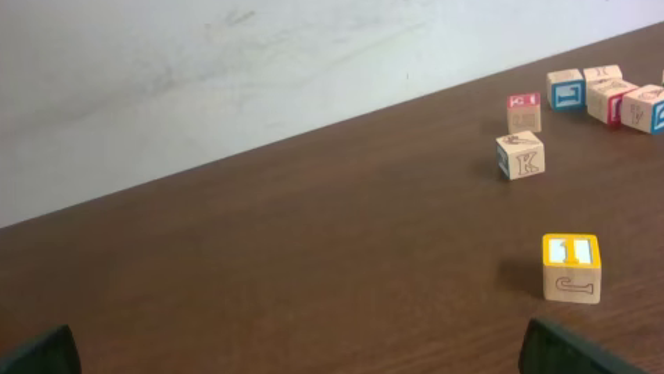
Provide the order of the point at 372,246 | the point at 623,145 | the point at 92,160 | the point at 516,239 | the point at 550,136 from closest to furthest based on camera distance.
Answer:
the point at 516,239 < the point at 372,246 < the point at 623,145 < the point at 550,136 < the point at 92,160

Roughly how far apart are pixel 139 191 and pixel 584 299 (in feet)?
1.782

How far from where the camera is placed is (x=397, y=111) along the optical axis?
0.609 meters

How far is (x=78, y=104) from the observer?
0.574 m

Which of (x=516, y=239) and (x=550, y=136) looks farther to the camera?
(x=550, y=136)

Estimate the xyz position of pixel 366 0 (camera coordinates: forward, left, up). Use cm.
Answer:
(55.5, -4.1, 22.8)

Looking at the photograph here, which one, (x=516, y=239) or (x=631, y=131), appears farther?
(x=631, y=131)

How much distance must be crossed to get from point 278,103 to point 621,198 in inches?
15.86

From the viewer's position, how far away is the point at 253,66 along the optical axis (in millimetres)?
577

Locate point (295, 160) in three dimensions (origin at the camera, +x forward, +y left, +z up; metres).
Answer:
(0.567, 0.047, 0.033)

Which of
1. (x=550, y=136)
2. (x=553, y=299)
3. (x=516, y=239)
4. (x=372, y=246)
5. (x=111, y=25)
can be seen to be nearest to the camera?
(x=553, y=299)

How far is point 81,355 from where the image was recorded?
0.368 metres

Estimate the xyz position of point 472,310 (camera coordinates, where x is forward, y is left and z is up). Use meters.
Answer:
(0.307, -0.094, -0.083)

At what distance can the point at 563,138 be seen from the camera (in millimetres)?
450

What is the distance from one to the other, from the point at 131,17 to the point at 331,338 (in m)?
0.449

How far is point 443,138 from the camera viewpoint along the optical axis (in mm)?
514

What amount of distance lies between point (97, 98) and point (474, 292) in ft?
1.693

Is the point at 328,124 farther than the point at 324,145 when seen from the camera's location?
Yes

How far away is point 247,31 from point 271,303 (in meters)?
0.351

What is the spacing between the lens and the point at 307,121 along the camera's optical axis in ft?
2.050

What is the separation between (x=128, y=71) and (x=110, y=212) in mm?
187

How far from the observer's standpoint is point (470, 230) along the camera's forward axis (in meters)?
0.375

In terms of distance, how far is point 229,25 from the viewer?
54.9 centimetres
